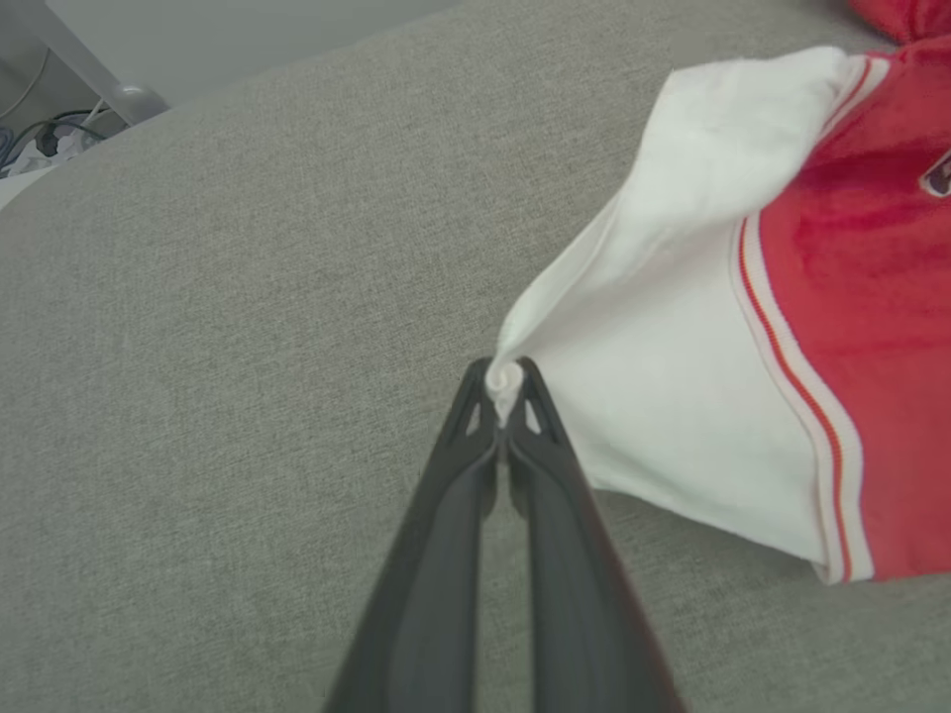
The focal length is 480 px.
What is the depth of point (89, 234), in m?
0.253
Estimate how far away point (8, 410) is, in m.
0.220
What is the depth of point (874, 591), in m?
0.142
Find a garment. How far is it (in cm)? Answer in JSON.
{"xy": [815, 328], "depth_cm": 15.7}
